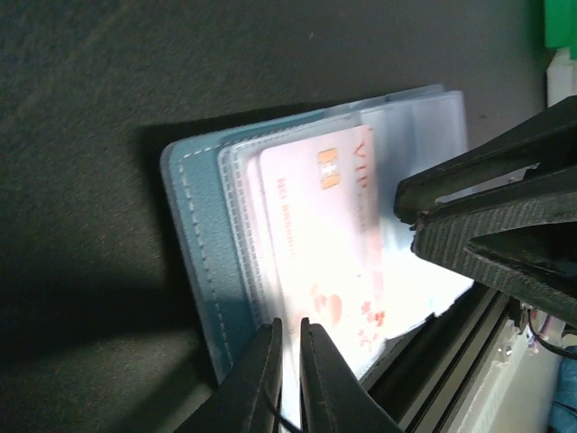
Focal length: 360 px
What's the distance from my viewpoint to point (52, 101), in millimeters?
65 mm
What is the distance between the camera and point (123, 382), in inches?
3.1 in
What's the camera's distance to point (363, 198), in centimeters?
12.2 cm
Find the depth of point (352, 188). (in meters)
0.117 m
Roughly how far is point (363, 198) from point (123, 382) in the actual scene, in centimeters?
8.8 cm
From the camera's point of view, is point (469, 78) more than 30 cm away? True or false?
False
